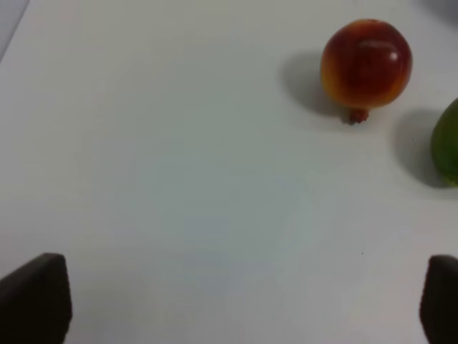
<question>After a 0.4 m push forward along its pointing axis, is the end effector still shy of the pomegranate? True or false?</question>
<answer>False</answer>
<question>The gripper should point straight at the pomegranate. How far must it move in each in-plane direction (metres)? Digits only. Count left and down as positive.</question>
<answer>(-0.111, -0.017)</answer>
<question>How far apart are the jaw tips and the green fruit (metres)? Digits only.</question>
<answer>0.296</answer>
